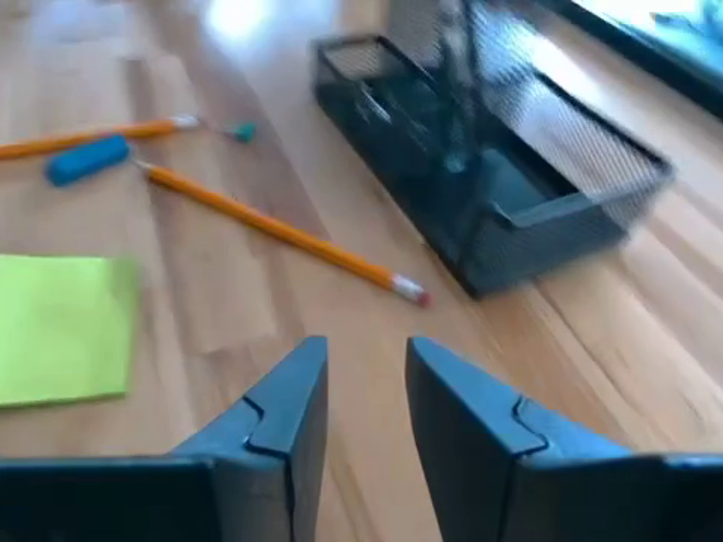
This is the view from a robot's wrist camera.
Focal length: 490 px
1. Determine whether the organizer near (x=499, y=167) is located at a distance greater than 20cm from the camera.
yes
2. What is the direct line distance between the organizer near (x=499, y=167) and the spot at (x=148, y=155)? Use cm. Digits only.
21.7
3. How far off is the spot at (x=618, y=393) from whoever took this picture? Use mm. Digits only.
220
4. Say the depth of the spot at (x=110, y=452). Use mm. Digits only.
178
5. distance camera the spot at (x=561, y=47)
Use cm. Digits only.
44.0
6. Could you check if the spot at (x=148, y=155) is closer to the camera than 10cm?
no
